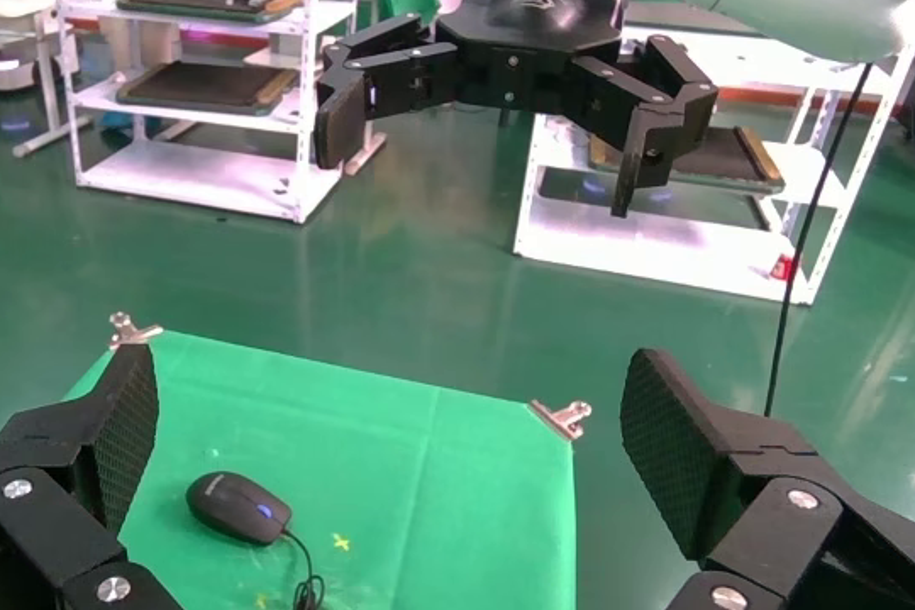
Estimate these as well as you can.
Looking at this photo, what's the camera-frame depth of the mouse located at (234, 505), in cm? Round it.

68 cm

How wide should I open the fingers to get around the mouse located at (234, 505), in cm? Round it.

5 cm

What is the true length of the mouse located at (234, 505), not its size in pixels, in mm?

96 mm

